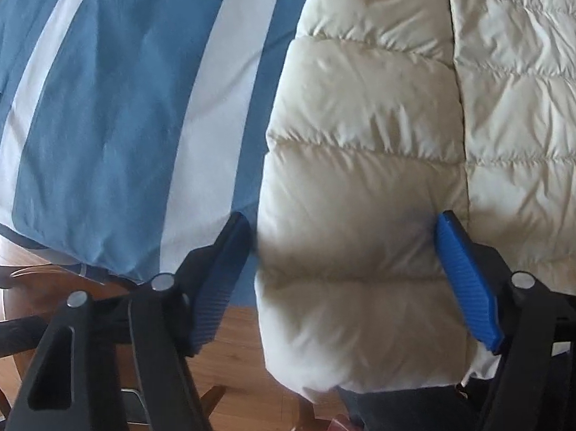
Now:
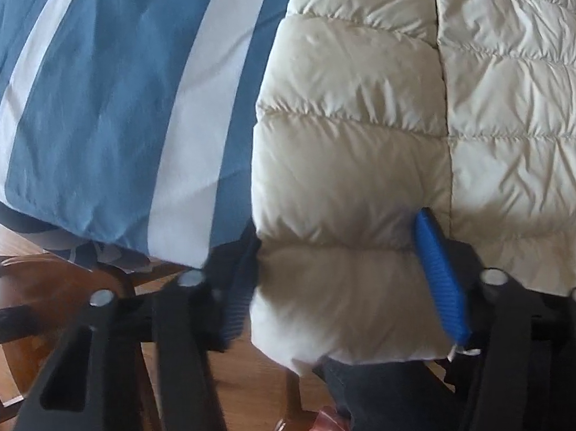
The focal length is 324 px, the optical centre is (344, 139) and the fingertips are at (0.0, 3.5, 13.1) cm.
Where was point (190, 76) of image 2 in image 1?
[197, 102]
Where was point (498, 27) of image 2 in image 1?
[516, 43]
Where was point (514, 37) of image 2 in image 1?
[532, 53]
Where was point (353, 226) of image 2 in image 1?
[367, 259]
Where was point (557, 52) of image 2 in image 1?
[574, 67]
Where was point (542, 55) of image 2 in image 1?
[559, 72]
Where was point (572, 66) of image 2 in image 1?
out of view
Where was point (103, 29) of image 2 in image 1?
[105, 52]
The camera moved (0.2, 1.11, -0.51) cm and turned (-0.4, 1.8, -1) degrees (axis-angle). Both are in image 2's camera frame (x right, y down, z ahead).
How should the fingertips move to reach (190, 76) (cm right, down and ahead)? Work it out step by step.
In image 1: (197, 102)
Lens distortion: too large to triangulate
Estimated depth ≈ 14.2 cm
Right of the camera ≈ -7.5 cm
Down from the camera ≈ -3.1 cm
From the fingertips = (right, down, depth) − fingertips = (-7.5, -3.1, 14.2) − (0.0, 3.5, 13.1) = (-7.5, -6.6, 1.1) cm
Is that point where the fingertips would close? no
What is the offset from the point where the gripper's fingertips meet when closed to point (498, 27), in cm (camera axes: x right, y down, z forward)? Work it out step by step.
In image 1: (516, 43)
Lens distortion: too large to triangulate
Estimated depth ≈ 13.7 cm
Right of the camera ≈ 7.4 cm
Down from the camera ≈ -5.4 cm
From the fingertips = (right, down, depth) − fingertips = (7.4, -5.4, 13.7) − (0.0, 3.5, 13.1) = (7.4, -8.9, 0.6) cm
Is that point where the fingertips would close? no
